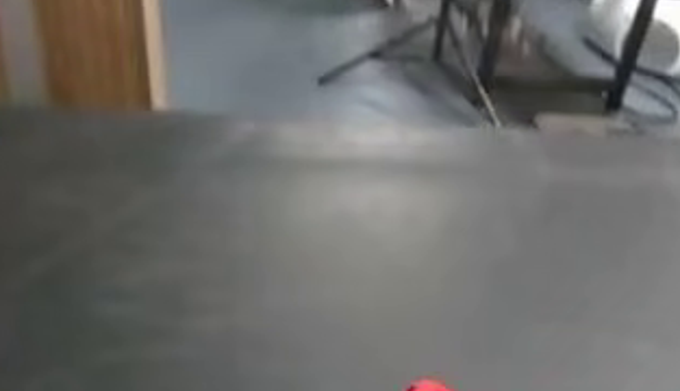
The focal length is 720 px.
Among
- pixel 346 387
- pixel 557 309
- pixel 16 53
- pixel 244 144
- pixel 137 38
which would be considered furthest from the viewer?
pixel 16 53

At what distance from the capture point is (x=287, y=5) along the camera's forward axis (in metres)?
2.89

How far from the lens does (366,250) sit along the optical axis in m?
0.31

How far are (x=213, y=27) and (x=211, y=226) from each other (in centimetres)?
242.5

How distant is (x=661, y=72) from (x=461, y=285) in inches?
103.46

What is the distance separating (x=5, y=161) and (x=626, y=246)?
0.971ft

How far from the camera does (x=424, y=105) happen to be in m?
2.27

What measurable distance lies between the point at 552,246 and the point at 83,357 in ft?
0.69

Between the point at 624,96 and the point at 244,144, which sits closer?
the point at 244,144

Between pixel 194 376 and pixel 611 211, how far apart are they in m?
0.23

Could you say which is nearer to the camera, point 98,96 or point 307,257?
point 307,257

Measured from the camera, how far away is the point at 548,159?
0.40 metres

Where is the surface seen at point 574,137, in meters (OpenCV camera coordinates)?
(0.142, -0.034, 0.426)

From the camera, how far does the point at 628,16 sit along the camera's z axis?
2681 mm

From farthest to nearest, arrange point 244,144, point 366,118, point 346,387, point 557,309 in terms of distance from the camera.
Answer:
point 366,118
point 244,144
point 557,309
point 346,387

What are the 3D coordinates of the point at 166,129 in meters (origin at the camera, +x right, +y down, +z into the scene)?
(-0.088, -0.033, 0.380)

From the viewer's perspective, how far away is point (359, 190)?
13.91 inches

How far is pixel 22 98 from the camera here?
3.075ft

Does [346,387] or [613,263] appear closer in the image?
[346,387]

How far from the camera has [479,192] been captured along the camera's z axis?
1.192ft

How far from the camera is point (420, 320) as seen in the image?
0.920 feet

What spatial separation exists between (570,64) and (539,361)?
2601 millimetres

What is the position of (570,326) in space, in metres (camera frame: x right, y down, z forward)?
(0.096, 0.054, 0.287)
